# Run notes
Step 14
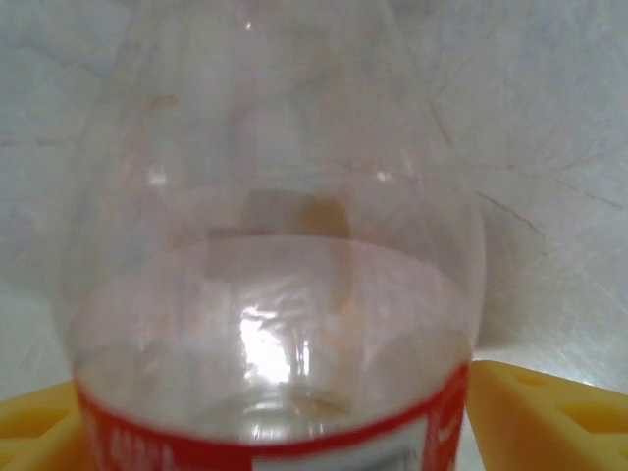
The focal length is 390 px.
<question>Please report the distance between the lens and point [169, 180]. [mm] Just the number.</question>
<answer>93</answer>
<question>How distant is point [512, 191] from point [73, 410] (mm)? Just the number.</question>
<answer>98</answer>
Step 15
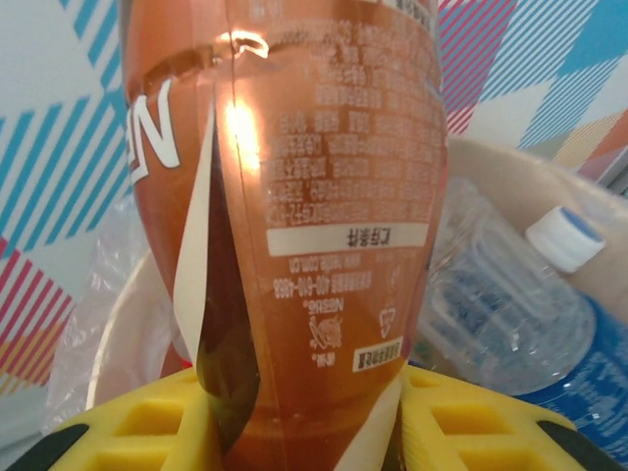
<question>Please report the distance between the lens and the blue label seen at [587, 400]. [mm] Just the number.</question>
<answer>130</answer>
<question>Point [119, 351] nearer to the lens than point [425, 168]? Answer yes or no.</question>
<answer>No</answer>
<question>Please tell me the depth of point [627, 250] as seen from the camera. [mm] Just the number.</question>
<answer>188</answer>
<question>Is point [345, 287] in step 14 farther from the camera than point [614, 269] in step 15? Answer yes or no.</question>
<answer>No</answer>
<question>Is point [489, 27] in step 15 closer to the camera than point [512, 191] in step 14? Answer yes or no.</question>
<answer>No</answer>
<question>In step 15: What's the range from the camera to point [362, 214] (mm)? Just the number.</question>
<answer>55</answer>
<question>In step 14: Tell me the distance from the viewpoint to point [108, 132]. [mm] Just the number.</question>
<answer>91</answer>
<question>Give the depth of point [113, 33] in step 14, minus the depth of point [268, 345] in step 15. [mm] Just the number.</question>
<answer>28</answer>
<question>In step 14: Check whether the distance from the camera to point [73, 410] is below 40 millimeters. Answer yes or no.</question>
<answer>No</answer>
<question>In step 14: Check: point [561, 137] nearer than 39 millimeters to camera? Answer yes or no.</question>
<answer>No</answer>
